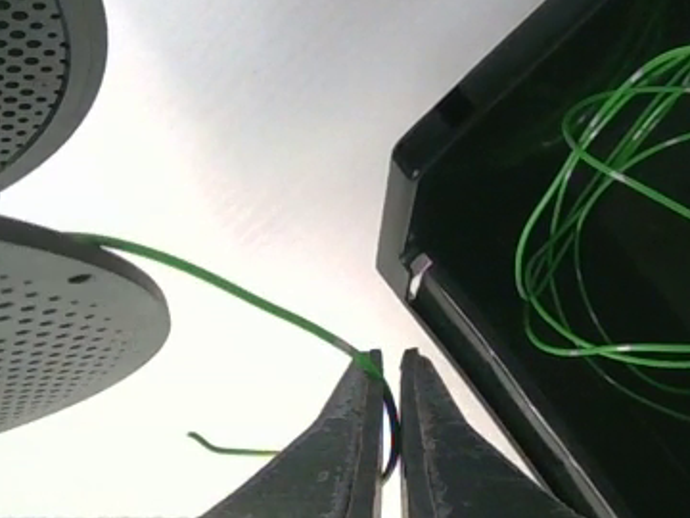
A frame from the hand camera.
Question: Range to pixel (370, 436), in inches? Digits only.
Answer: 4.1

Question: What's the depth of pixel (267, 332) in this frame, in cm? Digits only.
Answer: 29.5

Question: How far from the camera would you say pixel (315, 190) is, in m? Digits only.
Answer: 0.285

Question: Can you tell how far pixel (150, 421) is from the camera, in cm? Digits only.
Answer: 32.3

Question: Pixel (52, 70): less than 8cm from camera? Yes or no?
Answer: no

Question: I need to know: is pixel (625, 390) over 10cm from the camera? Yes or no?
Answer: yes

